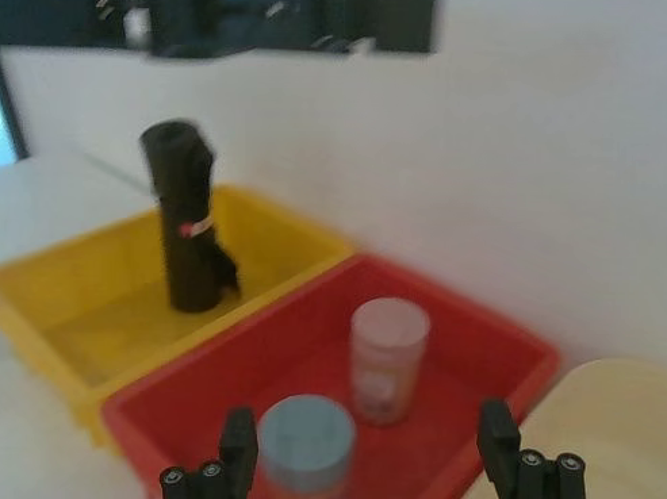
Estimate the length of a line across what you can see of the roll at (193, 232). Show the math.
True size ~ 16.1 cm
Edges: (173, 121), (208, 310)
Apparent size = sqrt((208 - 173)**2 + (310 - 121)**2) = 192 px
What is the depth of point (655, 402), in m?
0.343
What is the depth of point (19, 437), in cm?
36.2
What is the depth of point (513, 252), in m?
0.384
